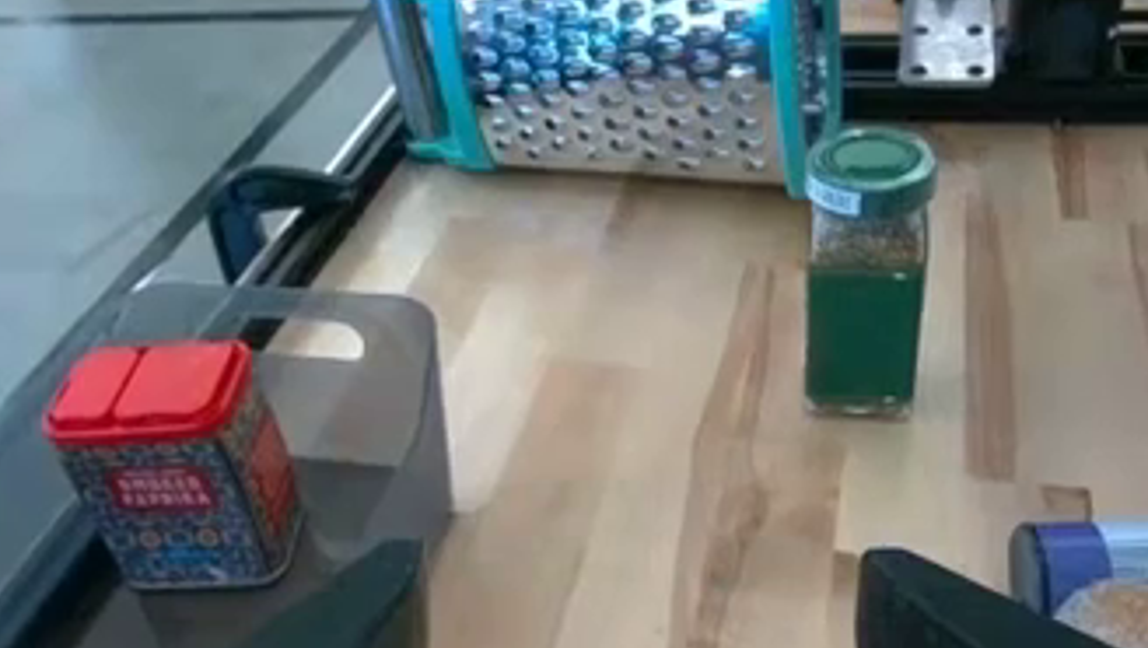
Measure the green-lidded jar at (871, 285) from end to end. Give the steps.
True span ≈ 11.0 cm
Opposite edges: (871, 127), (871, 411)
Span in pixels = 411 − 127 = 284 px
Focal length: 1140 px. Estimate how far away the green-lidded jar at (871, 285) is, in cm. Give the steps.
Distance from the camera = focal length × true span ÷ span in pixels = 1140 × 11.0 ÷ 284 = 44.2 cm
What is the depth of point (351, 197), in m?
0.612
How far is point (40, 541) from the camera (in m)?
0.400
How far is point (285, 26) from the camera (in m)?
3.023
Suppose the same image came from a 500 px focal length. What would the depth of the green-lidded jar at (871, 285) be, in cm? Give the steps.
Distance from the camera = focal length × true span ÷ span in pixels = 500 × 11.0 ÷ 284 = 19.4 cm
